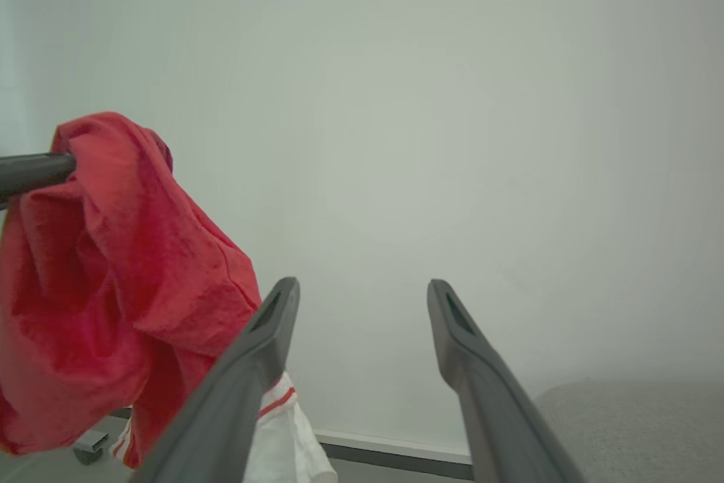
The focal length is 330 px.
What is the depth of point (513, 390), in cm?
6.6
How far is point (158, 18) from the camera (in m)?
0.56
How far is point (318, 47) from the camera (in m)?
0.51
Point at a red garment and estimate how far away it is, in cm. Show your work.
Pixel: (129, 292)
Edge pixels: (115, 408), (145, 129)
Apparent size = sqrt((145 - 115)^2 + (408 - 129)^2) = 281 px
True size ≈ 15.7 cm
Distance = focal length * true size / apparent size = 330 * 15.7 / 281 = 18.4 cm
